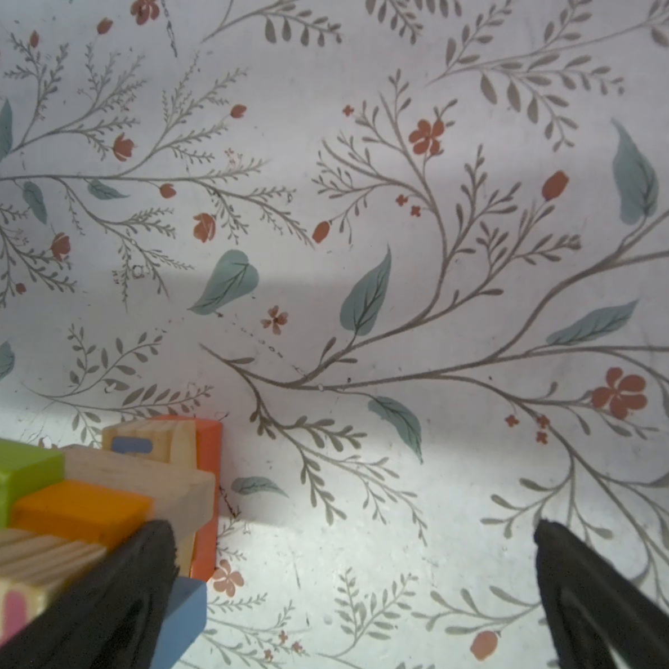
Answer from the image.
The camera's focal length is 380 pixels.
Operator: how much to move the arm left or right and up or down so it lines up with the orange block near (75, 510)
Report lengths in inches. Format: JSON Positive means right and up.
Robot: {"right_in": -2.5, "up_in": 0.5}
